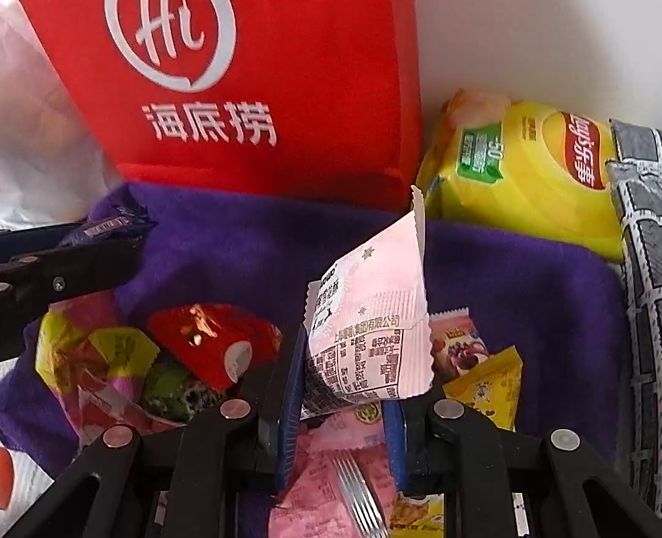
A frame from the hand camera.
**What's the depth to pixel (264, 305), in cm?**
Looking through the camera, pixel (264, 305) is about 22.7 centimetres away.

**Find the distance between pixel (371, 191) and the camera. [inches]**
From the lens, pixel (371, 191) is about 8.3 inches away.

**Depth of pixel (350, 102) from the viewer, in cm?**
Pixel (350, 102) appears at a camera distance of 16.1 centimetres.

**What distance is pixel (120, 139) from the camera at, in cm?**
From where the picture was taken, pixel (120, 139) is about 23.6 centimetres away.

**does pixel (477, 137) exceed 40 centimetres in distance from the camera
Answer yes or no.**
no

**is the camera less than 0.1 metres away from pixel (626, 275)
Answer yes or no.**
no

